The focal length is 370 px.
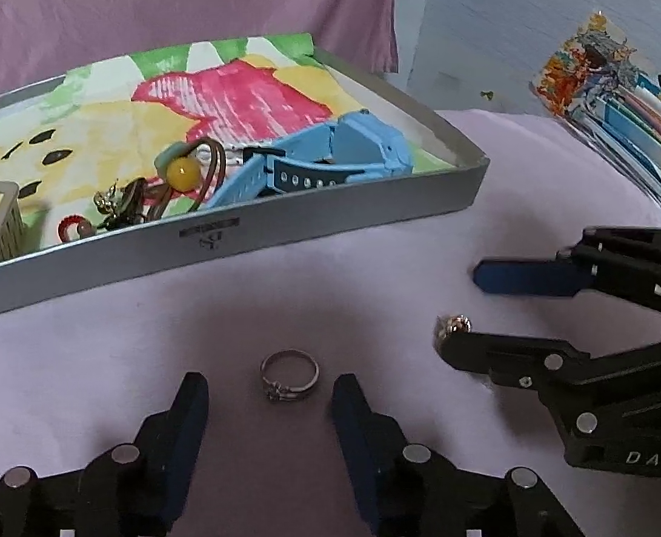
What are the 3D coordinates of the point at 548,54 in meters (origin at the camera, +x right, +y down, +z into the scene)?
(0.673, -0.629, 0.830)

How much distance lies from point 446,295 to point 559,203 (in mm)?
190

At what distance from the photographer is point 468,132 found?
325 mm

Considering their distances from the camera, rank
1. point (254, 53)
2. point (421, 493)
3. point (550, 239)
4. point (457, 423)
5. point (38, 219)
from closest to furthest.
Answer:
point (421, 493)
point (457, 423)
point (38, 219)
point (550, 239)
point (254, 53)

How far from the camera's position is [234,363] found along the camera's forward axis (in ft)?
0.42

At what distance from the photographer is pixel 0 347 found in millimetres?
104

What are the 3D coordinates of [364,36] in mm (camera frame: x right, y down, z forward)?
(133, -720, 998)

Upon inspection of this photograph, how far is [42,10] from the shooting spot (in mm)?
473

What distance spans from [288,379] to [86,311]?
0.09m

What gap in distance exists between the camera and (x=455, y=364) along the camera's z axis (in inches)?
5.64

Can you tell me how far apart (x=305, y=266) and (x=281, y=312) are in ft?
0.09

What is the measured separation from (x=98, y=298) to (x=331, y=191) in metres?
0.11

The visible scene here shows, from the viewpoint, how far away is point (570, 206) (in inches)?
10.98

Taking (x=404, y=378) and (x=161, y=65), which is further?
(x=161, y=65)

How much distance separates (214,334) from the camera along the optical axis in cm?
13.3

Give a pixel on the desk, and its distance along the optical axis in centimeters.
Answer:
(33, 382), 10.1 centimeters

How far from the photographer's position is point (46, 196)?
6.53 inches

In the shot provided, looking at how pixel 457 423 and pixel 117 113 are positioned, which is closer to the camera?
pixel 457 423
